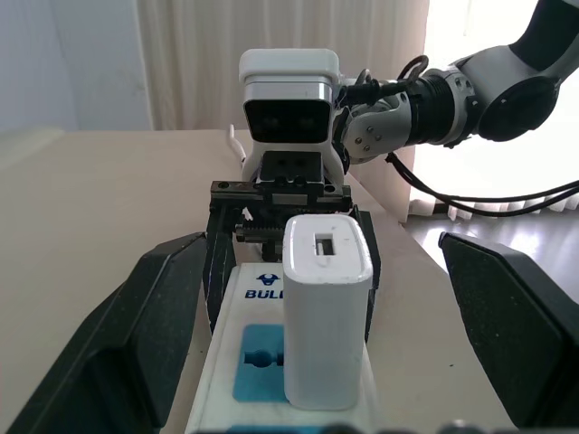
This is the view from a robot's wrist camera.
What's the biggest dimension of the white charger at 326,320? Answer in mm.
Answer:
about 61 mm
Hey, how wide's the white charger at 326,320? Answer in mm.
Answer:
about 22 mm
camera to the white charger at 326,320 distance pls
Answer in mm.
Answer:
about 93 mm
